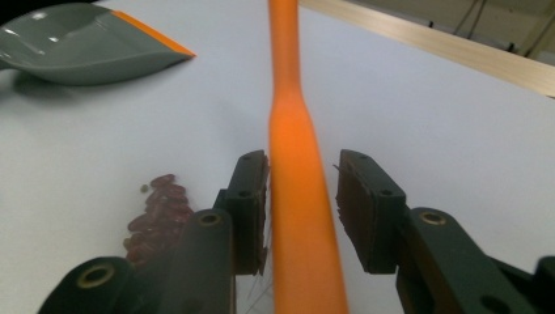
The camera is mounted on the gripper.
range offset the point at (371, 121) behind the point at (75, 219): 5.2 centimetres
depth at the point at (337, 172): 19.9 centimetres
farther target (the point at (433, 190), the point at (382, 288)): The point at (433, 190)
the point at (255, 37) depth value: 33.5 centimetres
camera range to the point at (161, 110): 25.0 centimetres
